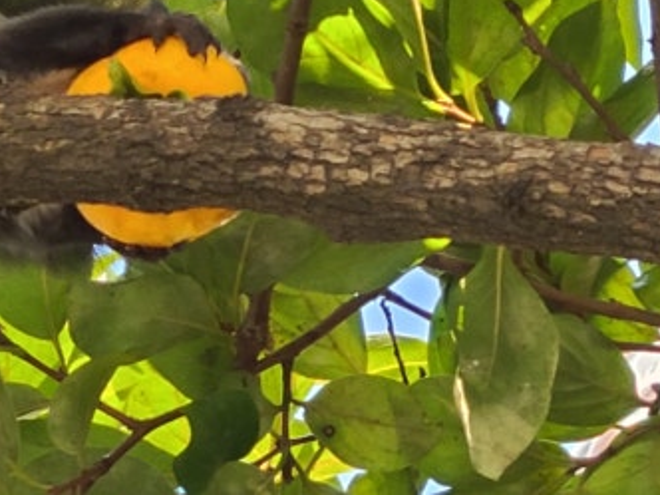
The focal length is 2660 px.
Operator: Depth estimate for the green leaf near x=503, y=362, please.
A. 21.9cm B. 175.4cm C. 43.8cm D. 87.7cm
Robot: D
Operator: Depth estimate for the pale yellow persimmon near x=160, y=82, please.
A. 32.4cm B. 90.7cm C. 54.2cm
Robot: B
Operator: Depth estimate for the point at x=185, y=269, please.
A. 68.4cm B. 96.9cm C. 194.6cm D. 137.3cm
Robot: B
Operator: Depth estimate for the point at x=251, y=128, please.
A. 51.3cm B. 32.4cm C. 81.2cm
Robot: C
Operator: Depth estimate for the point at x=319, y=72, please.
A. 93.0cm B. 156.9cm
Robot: A
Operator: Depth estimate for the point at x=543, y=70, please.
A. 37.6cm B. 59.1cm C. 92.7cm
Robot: C
